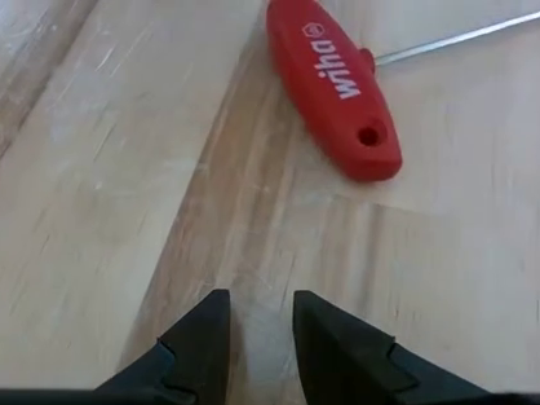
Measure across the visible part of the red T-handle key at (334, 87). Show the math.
Actual size ~ 2.6 cm
Edge pixels: (295, 104), (373, 71)
Apparent size = sqrt((373 - 295)**2 + (104 - 71)**2) = 85 px
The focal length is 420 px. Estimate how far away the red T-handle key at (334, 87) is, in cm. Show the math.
Distance from the camera = focal length * actual size / apparent size = 420 * 2.6 / 85 = 12.8 cm
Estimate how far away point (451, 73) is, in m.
0.14
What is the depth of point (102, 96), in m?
0.15
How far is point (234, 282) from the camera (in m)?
0.12
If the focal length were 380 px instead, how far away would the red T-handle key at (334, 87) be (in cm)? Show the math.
Distance from the camera = focal length * actual size / apparent size = 380 * 2.6 / 85 = 11.6 cm
